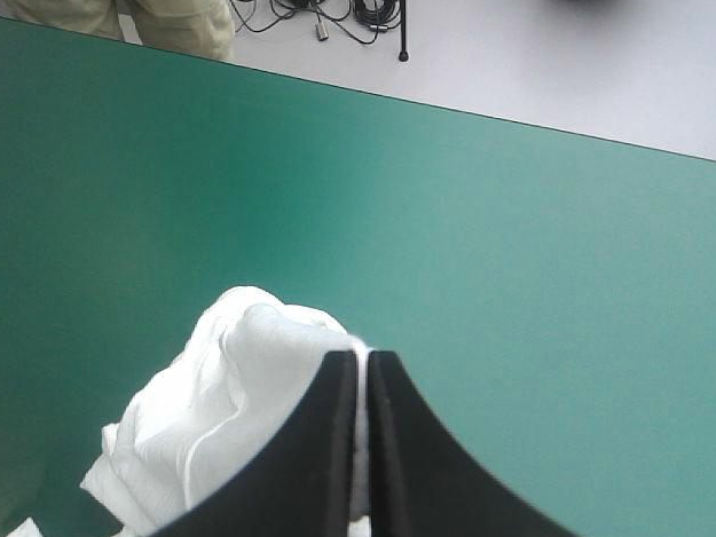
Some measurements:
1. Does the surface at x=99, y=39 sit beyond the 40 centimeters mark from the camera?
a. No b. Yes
b. Yes
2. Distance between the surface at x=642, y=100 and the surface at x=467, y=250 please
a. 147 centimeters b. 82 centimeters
a. 147 centimeters
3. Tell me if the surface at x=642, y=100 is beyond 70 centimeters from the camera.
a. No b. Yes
b. Yes
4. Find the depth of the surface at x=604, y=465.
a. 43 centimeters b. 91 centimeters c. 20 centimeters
a. 43 centimeters
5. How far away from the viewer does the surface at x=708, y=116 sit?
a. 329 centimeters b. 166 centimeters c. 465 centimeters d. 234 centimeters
b. 166 centimeters
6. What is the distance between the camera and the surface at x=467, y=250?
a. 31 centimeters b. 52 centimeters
b. 52 centimeters
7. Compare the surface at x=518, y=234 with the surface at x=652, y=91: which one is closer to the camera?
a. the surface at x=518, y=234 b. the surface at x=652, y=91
a. the surface at x=518, y=234
